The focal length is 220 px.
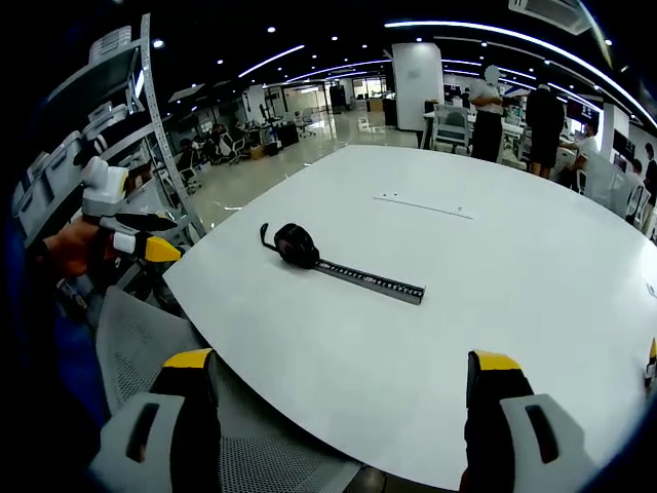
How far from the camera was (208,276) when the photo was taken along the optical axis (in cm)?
47.9

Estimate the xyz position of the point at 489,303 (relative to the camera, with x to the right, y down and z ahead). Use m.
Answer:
(0.269, 0.090, 0.310)

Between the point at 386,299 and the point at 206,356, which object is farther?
the point at 386,299

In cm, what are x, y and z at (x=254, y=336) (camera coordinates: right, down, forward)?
(-14.4, 14.6, 34.0)

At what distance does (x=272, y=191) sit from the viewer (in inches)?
31.91

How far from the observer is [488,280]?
0.345 meters

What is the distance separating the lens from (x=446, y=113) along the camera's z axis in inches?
83.28

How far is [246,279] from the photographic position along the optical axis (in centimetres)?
45.2

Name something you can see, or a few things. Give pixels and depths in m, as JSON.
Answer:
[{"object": "case", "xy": [295, 243], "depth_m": 0.418}]

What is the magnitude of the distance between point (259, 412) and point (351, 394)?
0.143 meters

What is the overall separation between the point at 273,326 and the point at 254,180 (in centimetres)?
369.7

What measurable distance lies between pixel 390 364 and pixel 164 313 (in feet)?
1.414

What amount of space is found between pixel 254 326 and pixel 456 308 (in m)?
0.354

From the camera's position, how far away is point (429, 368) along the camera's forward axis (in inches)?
10.11

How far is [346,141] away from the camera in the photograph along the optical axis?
4379 mm

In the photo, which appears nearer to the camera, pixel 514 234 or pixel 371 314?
pixel 371 314

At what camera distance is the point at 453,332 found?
29.0 centimetres

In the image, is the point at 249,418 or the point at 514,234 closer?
the point at 249,418
